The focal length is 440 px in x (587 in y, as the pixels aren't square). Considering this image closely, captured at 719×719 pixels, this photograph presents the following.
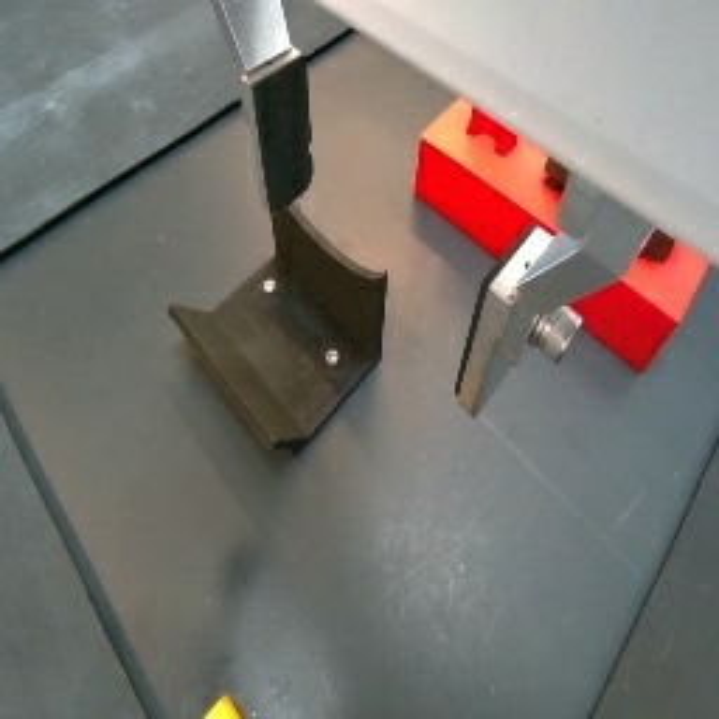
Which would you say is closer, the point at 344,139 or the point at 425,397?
the point at 425,397

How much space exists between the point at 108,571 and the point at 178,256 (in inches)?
8.07

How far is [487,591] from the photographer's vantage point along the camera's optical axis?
0.889ft

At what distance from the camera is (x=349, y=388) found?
0.325m

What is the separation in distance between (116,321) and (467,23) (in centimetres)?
35.6

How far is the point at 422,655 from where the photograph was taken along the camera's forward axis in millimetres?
256

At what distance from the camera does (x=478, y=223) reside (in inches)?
15.23

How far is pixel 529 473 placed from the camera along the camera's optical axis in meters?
0.305

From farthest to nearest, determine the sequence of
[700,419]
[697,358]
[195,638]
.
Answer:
[697,358] > [700,419] > [195,638]

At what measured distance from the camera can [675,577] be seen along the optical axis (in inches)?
10.31

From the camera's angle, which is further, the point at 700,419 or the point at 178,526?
the point at 700,419

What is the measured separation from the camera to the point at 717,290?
14.82 inches

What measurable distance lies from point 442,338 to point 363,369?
70mm

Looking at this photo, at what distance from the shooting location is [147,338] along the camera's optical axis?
1.154 ft

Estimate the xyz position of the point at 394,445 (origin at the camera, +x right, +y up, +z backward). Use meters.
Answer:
(0.031, -0.046, -0.314)

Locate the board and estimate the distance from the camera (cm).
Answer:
(487, 189), 36.4 cm

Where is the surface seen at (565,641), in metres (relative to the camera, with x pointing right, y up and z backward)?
(0.128, -0.126, -0.259)

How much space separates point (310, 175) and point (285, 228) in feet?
0.622
